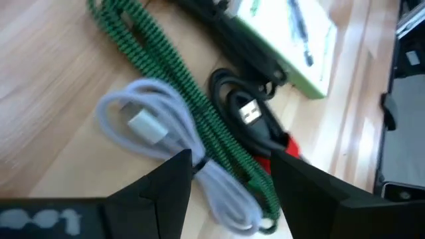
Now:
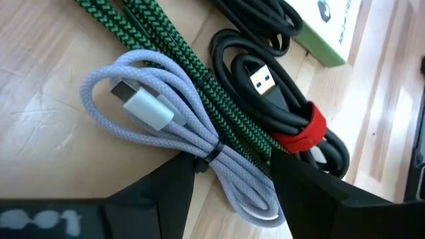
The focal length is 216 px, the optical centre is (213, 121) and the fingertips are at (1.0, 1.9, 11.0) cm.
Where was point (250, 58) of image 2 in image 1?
[242, 93]
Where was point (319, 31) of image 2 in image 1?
[304, 72]
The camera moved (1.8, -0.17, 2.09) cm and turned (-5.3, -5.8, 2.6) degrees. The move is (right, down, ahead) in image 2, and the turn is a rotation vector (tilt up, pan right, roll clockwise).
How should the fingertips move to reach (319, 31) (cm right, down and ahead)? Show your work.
In image 1: (304, 72)
Lens distortion: small, but the parallax is too slight for a reliable depth
Estimated depth ≈ 13.5 cm
Right of the camera = (x - centre x) × depth / focal length = (319 - 213) × 13.5 / 216 = 6.6 cm
Down from the camera = (y - centre y) × depth / focal length = (31 - 121) × 13.5 / 216 = -5.6 cm
Offset = (right, down, depth) - fingertips = (6.6, -5.6, 13.5) - (1.0, 1.9, 11.0) = (5.6, -7.5, 2.5) cm
Is that point where the fingertips would close? no
